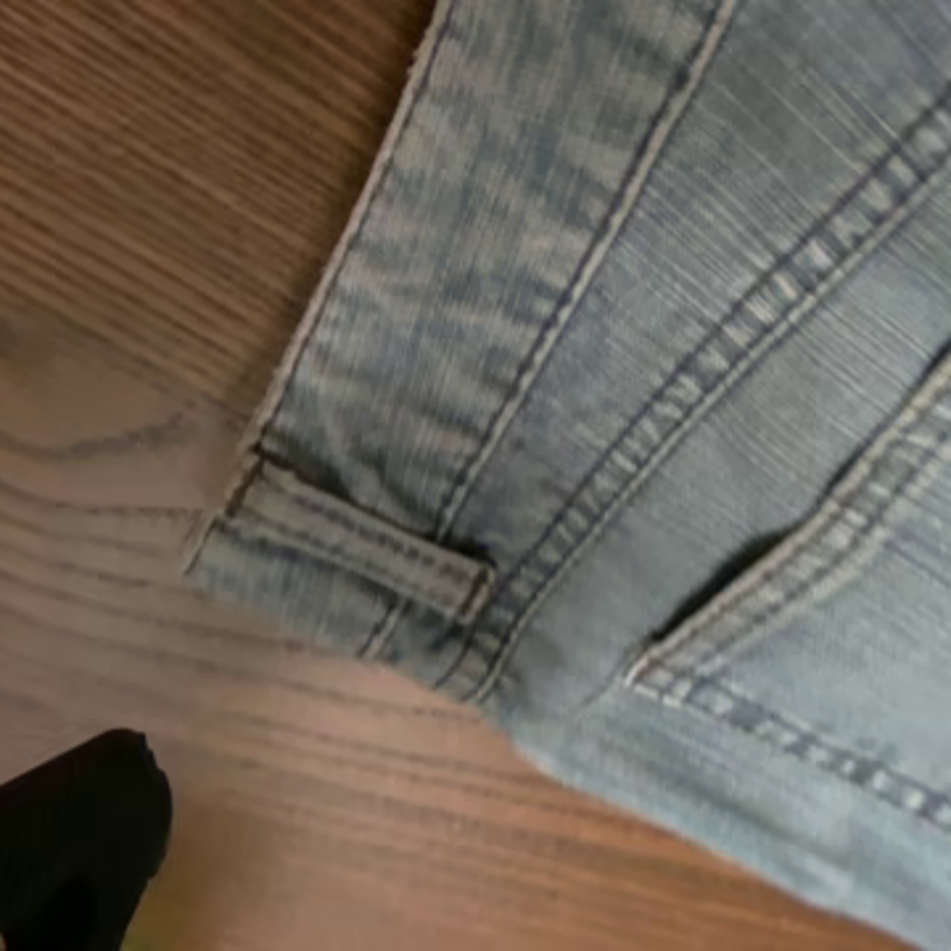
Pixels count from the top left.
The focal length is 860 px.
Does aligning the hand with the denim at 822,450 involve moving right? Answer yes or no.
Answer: Yes.
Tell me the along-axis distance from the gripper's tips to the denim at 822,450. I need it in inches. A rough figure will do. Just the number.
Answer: 4
